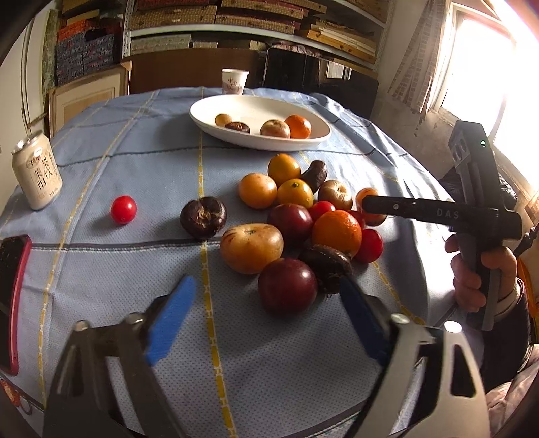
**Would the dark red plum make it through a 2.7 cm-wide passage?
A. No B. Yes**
A.

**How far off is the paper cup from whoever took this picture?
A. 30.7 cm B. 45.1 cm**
B.

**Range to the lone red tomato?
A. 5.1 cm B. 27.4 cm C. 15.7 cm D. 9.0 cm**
C.

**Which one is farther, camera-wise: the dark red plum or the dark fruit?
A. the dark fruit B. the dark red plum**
A.

